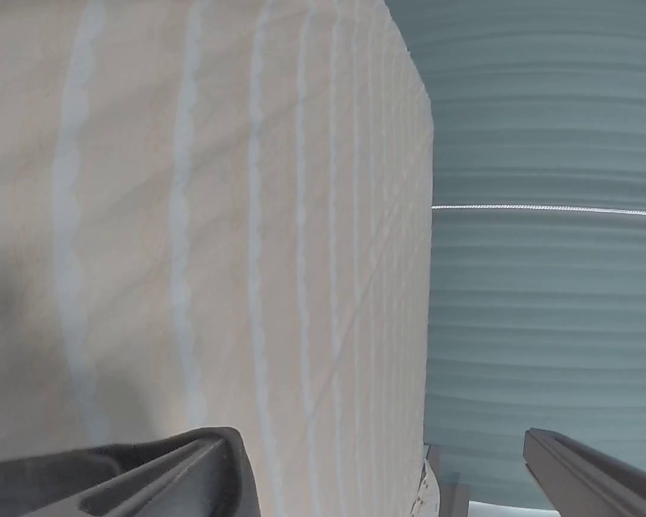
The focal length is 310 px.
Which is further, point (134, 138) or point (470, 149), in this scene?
point (470, 149)

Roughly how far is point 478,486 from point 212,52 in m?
2.10

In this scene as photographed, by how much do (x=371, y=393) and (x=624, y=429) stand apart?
1603 mm

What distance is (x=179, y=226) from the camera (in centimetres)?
20.7

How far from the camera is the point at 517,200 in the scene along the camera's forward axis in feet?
4.12

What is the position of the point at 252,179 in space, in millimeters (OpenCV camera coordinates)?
(-62, -69, 270)

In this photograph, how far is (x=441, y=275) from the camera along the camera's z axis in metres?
1.45

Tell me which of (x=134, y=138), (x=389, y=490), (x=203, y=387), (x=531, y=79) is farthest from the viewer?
(x=531, y=79)

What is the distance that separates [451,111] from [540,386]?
1.46 metres

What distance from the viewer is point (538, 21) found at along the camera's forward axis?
1.14 m

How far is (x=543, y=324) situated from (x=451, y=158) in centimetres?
92.9

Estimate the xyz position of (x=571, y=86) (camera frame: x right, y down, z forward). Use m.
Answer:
(1.148, -0.876, 1.094)

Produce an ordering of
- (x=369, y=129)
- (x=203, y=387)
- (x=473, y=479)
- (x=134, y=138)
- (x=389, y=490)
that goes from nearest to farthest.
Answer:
(x=134, y=138) → (x=203, y=387) → (x=369, y=129) → (x=389, y=490) → (x=473, y=479)

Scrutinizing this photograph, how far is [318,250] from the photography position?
37.4 cm

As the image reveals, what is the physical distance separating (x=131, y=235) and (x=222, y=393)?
141mm

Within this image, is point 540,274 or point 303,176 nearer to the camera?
point 303,176

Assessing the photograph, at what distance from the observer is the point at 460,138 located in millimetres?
1382

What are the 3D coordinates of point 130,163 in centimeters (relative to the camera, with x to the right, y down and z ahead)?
(-11.6, -5.8, 17.2)

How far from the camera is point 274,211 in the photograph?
0.980 ft

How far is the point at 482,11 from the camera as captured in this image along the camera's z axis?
1.28 metres

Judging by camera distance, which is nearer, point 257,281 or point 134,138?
point 134,138

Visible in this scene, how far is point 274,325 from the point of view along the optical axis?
0.30 metres

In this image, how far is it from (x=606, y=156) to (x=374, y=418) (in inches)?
59.80
